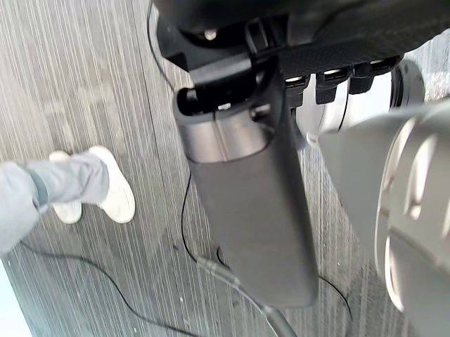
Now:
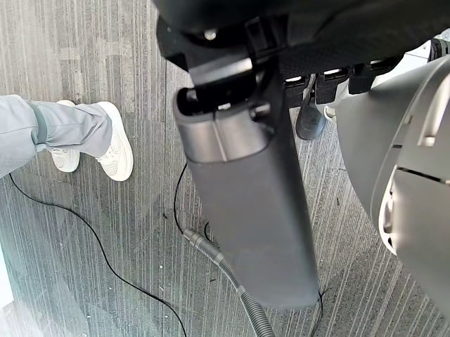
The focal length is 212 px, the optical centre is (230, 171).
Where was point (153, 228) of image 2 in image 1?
[166, 262]
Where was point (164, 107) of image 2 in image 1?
[154, 142]
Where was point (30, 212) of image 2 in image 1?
[43, 268]
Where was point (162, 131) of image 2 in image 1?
[157, 165]
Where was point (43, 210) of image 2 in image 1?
[54, 263]
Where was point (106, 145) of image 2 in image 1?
[105, 190]
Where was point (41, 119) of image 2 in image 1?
[39, 181]
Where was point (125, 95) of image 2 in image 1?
[115, 138]
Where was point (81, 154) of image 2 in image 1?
[83, 203]
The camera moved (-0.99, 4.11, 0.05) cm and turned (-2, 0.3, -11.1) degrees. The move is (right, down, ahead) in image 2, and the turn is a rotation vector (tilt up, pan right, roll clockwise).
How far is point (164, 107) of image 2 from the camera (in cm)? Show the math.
In image 1: (154, 142)
Lens distortion: small
Without the rotation = (154, 142) rotated by (2, -0.3, 11.1) degrees = (160, 120)
Shift in y = 120 - 107 = 13 px
Pixels from centre = 120 - 171 = -51 px
Depth = (focal length · move down - pixels from centre · move ahead) / shift = (212 · 4.11 - (-51) · 0.05) / 13 = (871.32 - (-2.55)) / 13 = 873.87 / 13 = 67.2 cm
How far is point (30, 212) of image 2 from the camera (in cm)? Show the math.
In image 1: (43, 268)
Lens distortion: small
Without the rotation = (43, 268) rotated by (2, -0.3, 11.1) degrees = (29, 222)
Shift in y = 222 - 212 = 10 px
Pixels from centre = 222 - 171 = 51 px
Depth = (focal length · move down - pixels from centre · move ahead) / shift = (212 · 4.11 - 51 · 0.05) / 10 = (871.32 - 2.55) / 10 = 868.77 / 10 = 86.9 cm
